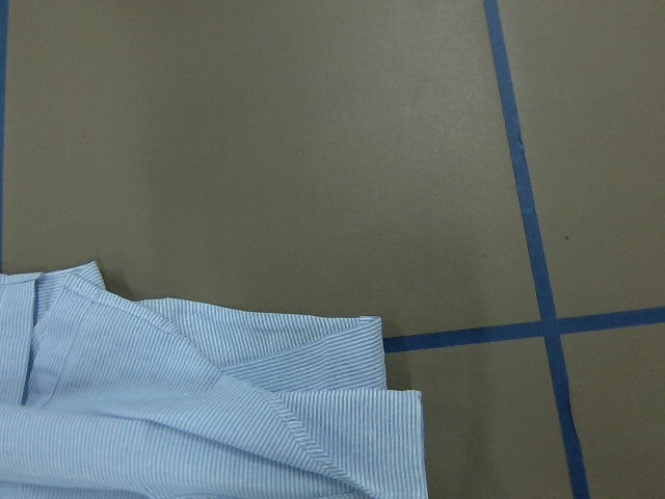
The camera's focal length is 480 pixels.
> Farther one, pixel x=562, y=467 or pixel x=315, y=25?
pixel x=315, y=25
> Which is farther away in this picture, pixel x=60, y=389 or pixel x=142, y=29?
pixel x=142, y=29
